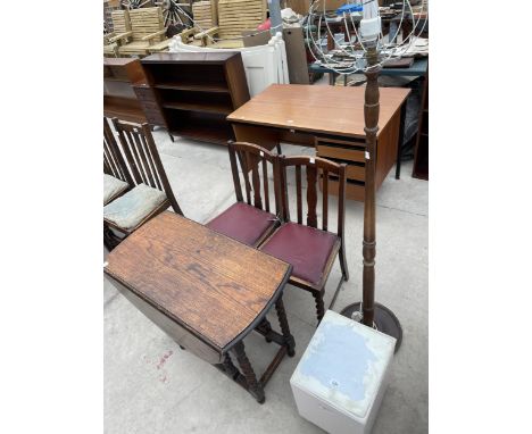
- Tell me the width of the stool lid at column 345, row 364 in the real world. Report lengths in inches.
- 12.6 in.
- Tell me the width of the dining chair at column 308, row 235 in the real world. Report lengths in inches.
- 16.1 in.
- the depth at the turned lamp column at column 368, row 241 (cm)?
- 141.6 cm.
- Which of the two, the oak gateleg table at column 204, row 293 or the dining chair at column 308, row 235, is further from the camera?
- The dining chair.
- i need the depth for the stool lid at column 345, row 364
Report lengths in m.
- 1.376 m.
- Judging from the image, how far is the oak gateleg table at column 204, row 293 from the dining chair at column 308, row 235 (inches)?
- 27.0 in.
